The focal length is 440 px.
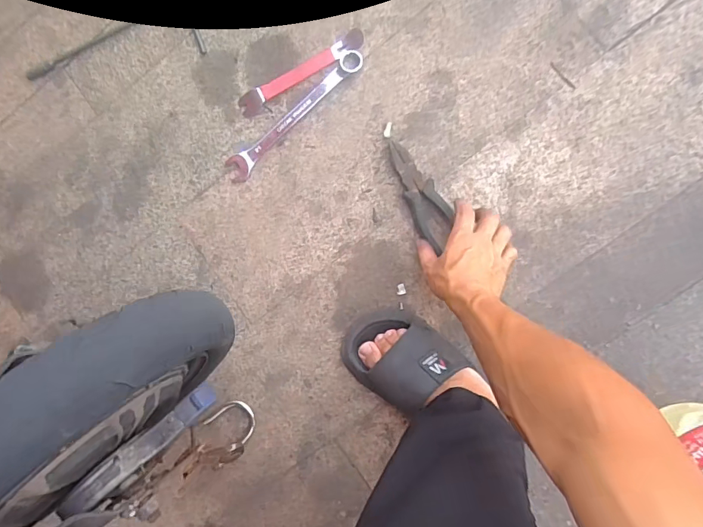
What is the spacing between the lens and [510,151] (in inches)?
23.88

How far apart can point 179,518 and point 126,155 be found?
21.83 inches

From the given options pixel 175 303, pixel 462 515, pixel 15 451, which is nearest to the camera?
pixel 15 451

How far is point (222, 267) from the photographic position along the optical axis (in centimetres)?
63.2

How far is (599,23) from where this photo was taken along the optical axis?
0.593m

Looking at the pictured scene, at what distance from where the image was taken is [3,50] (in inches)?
25.75

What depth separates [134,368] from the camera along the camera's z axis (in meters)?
0.309

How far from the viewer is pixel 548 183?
0.604m

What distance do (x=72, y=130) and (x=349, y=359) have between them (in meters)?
0.553

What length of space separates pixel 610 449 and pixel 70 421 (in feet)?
1.093

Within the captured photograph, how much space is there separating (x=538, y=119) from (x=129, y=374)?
570 mm

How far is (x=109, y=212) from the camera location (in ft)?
2.101

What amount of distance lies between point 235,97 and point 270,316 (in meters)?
0.325

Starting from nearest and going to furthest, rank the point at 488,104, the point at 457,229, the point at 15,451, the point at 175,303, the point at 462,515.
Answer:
the point at 15,451
the point at 462,515
the point at 175,303
the point at 457,229
the point at 488,104

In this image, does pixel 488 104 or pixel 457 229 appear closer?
pixel 457 229

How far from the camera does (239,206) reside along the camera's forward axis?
630mm

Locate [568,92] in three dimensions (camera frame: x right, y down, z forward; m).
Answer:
(0.278, -0.222, 0.600)

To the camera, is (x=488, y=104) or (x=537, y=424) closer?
(x=537, y=424)

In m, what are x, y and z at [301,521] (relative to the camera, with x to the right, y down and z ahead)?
(-0.073, 0.371, 0.625)

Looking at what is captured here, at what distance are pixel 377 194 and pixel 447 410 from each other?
0.294 metres

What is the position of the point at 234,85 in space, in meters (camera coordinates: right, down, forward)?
(-0.173, -0.260, 0.628)

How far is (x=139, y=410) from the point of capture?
373 mm

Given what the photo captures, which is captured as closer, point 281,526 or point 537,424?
point 537,424
